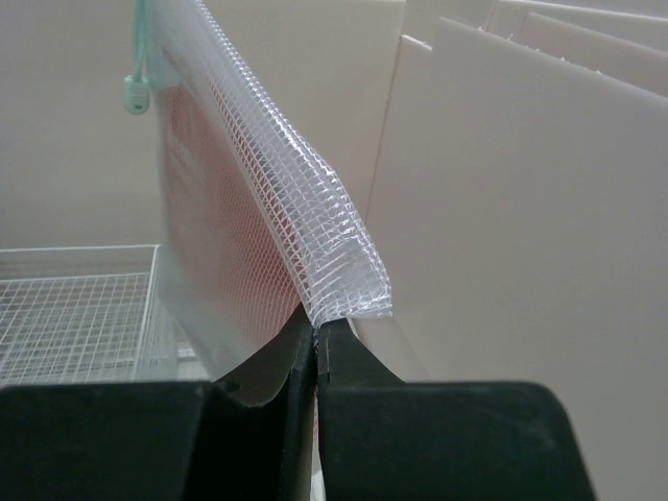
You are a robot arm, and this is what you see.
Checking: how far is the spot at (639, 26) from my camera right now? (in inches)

20.3

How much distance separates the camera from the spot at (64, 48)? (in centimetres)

43.0

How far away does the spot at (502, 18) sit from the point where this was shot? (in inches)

18.9

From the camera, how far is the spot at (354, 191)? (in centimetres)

65.9

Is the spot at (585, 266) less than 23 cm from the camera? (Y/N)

N

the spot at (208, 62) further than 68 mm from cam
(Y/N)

Y

